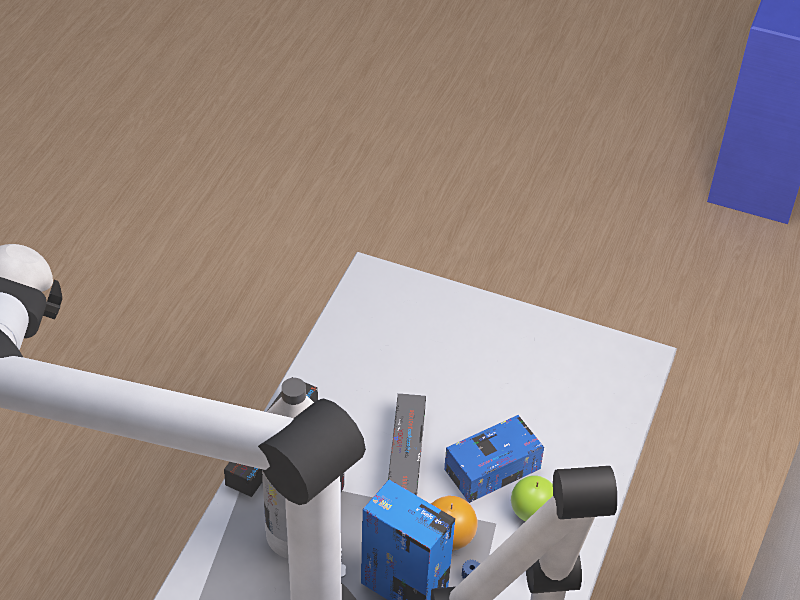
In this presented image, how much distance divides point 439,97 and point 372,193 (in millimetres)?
385

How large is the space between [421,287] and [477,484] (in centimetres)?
41.5

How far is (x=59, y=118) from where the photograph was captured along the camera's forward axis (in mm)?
3552

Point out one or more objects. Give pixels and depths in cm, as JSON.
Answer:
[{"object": "box", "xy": [407, 441], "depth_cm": 209.5}]

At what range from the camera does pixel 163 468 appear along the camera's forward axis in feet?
9.39

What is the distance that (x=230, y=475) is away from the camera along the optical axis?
2054mm

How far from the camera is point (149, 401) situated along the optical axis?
159.3cm

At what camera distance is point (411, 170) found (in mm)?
3466

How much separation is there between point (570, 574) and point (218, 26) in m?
2.38

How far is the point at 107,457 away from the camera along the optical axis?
287.5cm

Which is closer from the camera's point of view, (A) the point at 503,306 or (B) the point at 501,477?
(B) the point at 501,477

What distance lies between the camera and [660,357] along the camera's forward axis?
89.29 inches

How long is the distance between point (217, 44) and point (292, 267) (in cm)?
81.3

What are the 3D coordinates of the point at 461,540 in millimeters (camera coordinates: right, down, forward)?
(82, 320, 1979)

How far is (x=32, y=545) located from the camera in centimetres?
273.4

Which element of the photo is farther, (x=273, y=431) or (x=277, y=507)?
(x=277, y=507)

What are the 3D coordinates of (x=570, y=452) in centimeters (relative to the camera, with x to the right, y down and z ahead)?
(24.5, 21.9, 213.9)

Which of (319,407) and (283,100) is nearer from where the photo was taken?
(319,407)
